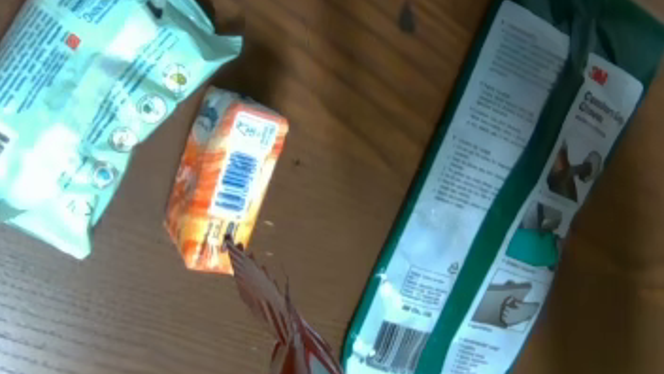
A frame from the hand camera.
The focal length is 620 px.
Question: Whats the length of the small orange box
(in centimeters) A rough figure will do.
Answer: 8

